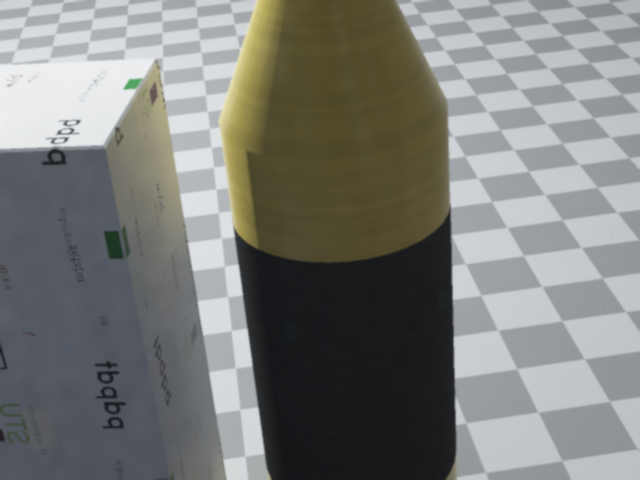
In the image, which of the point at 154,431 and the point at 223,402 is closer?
the point at 154,431

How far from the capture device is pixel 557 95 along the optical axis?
824 mm

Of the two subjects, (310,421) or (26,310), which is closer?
(26,310)

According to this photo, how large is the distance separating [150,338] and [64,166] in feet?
0.213

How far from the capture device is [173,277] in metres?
0.369

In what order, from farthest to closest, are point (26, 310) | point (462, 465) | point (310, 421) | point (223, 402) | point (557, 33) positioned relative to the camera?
1. point (557, 33)
2. point (223, 402)
3. point (462, 465)
4. point (310, 421)
5. point (26, 310)

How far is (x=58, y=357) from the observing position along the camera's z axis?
33.6cm

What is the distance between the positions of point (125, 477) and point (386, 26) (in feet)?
0.553

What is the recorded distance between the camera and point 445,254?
37.1cm

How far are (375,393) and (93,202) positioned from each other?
124 mm

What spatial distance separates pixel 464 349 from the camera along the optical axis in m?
0.554

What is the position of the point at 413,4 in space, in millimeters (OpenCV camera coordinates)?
(89, -225, 1040)

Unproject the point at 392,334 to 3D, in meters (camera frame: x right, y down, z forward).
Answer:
(0.024, 0.032, 0.364)

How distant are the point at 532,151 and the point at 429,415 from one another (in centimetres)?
38.9

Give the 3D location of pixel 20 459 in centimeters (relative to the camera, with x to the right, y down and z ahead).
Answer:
(-9.9, 7.2, 35.9)

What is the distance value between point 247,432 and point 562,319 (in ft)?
0.584

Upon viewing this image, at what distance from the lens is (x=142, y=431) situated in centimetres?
34.8

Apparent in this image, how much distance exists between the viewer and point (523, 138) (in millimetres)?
764

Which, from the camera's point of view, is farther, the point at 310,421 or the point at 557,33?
the point at 557,33

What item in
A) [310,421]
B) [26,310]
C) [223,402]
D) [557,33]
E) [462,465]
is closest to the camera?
[26,310]

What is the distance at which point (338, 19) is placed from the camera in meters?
0.324

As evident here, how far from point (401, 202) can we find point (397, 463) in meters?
0.104

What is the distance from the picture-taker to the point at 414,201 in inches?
13.61
